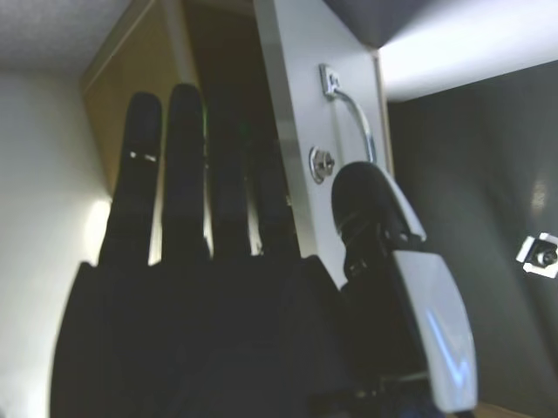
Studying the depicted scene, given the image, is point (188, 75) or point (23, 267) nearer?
point (188, 75)

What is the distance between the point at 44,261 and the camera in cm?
26.2

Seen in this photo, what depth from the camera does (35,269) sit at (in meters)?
0.26

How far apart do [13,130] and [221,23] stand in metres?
0.23

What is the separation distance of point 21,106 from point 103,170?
9.3 centimetres

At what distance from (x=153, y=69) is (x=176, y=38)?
0.03 m

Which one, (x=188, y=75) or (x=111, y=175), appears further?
(x=111, y=175)

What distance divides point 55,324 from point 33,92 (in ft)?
0.77

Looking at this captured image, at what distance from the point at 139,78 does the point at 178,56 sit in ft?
0.18

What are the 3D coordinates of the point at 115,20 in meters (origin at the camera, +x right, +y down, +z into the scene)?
(-0.127, -0.158, 0.204)

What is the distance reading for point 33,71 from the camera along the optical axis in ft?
0.85

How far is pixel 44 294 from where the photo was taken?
0.26 meters

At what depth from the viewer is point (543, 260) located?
1.130ft

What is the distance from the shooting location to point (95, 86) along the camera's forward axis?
26.9 cm

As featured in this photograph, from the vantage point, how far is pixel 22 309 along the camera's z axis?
0.807 feet

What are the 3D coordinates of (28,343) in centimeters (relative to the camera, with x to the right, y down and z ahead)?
(-23.8, 11.3, 24.7)

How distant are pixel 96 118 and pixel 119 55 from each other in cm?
9.9

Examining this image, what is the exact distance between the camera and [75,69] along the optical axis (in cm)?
27.2

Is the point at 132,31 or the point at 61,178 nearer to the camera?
the point at 132,31

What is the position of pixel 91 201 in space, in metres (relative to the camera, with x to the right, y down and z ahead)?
(-0.208, -0.026, 0.301)

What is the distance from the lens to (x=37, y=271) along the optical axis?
0.26m
